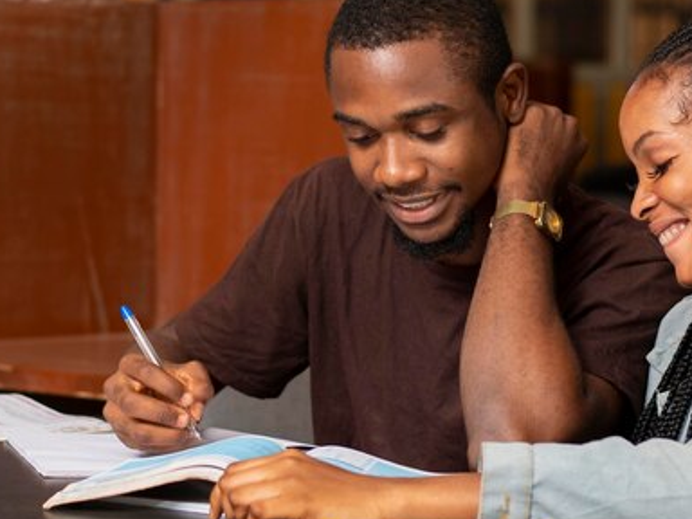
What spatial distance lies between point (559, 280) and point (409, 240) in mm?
189

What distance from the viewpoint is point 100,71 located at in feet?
12.8

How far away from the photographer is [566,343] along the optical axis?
2156mm

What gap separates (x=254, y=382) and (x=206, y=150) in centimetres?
139

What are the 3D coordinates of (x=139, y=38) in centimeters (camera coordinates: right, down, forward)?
(-42, -45, 395)

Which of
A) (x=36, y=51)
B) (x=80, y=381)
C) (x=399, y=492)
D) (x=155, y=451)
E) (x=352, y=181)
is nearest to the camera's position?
(x=399, y=492)

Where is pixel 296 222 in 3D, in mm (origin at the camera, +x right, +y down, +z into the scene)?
(-65, -49, 2528)

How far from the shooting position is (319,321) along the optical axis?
253 cm

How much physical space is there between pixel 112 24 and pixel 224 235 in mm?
488

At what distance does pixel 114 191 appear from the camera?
392 centimetres

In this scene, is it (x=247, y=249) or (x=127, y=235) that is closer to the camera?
(x=247, y=249)

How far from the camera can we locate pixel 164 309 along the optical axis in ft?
13.0

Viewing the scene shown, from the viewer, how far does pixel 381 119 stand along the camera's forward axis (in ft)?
7.16

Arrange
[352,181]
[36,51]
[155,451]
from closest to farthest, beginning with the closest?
1. [155,451]
2. [352,181]
3. [36,51]

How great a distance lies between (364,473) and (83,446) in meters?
0.54

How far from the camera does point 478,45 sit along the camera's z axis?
2257 millimetres

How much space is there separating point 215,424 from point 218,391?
0.05 metres

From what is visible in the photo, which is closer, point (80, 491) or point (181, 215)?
point (80, 491)

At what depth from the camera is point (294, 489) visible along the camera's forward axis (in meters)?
1.61

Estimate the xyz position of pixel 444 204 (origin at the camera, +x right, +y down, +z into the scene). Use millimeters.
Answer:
(115, -64, 2235)

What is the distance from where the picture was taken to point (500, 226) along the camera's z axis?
224cm

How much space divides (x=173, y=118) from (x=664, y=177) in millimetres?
2194

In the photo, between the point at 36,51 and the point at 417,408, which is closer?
the point at 417,408
